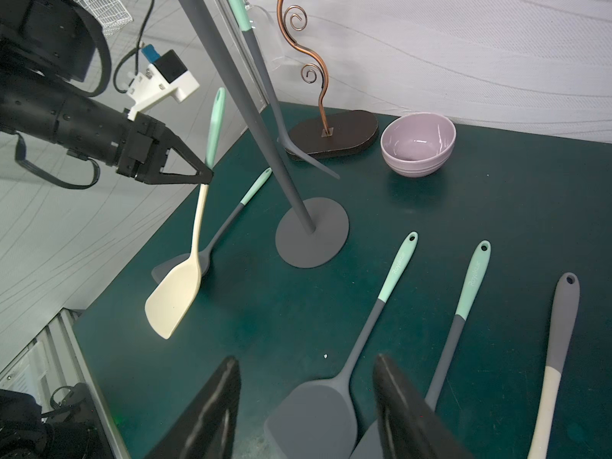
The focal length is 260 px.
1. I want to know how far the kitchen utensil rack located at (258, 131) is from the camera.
305 mm
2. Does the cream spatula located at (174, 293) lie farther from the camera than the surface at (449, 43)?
No
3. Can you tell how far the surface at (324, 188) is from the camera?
527 mm
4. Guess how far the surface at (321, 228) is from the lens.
472 mm
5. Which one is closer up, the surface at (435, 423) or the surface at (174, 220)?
The surface at (435, 423)
